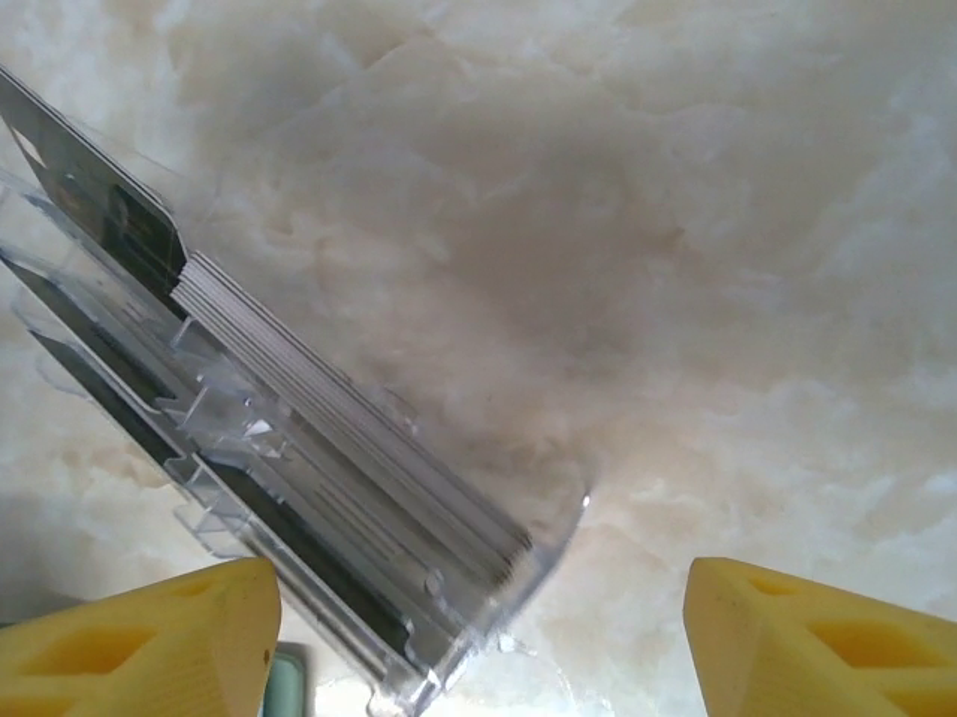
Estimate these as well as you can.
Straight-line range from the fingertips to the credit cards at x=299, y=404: 5 centimetres.
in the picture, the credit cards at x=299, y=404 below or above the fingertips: Above.
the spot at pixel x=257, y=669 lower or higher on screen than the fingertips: Lower.
